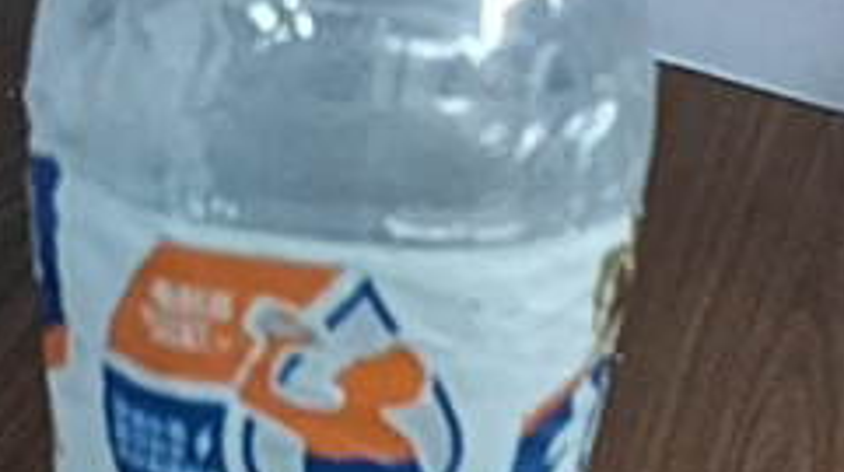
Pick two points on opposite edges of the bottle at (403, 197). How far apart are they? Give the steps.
Real size ≈ 5.8 cm
Edges: (33, 197), (639, 197)
Apparent size = 639 − 33 = 606 px
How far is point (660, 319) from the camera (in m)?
0.53
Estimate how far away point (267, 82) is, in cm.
10.0
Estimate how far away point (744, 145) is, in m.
0.65
